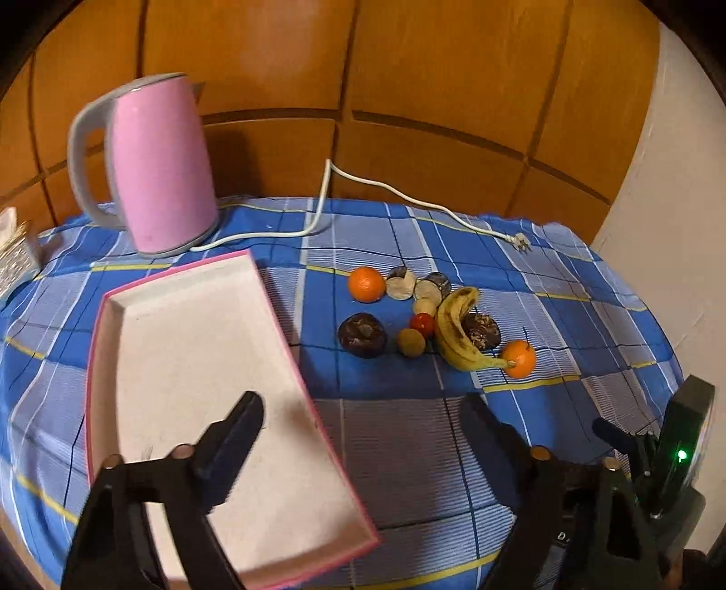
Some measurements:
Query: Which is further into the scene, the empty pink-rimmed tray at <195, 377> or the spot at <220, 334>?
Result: spot at <220, 334>
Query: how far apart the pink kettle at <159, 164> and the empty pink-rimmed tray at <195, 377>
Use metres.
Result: 0.245
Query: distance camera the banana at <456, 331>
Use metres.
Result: 0.261
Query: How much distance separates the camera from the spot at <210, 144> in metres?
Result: 0.369
